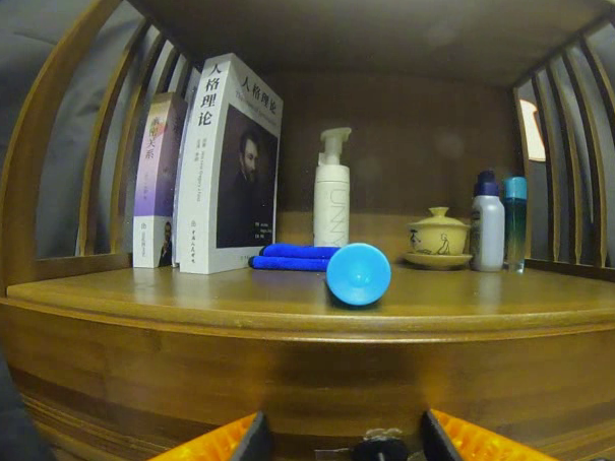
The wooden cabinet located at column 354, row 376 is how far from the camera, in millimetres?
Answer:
131 mm
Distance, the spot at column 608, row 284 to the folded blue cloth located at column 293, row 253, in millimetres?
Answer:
331 mm
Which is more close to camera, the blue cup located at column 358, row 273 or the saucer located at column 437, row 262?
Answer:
the blue cup
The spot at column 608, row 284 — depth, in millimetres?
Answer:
219 mm
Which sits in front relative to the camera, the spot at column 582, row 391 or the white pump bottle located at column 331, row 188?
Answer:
the spot at column 582, row 391
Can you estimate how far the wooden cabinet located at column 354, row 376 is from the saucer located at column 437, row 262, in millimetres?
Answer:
259 mm
